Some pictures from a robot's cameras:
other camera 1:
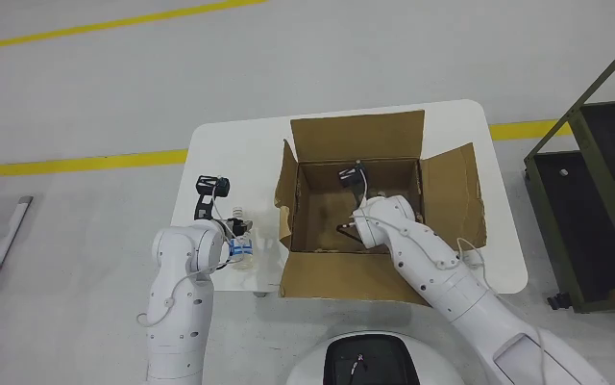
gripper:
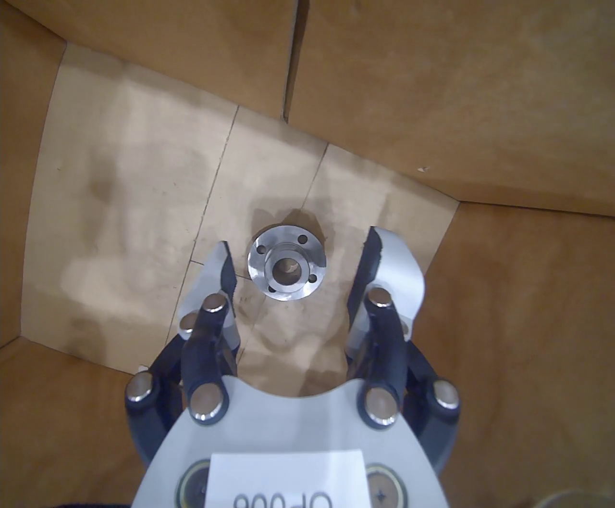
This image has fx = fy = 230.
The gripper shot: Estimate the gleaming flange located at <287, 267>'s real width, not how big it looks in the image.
~5.4 centimeters
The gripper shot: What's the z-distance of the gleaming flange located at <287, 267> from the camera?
~16.6 centimeters
